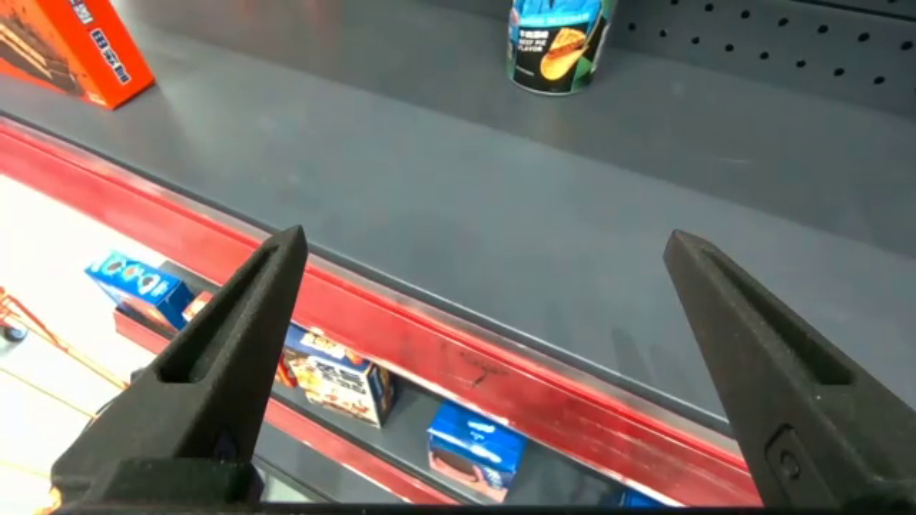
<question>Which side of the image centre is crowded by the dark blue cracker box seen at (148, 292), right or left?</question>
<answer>Left</answer>
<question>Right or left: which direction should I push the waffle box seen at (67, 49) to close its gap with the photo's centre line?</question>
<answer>Right</answer>
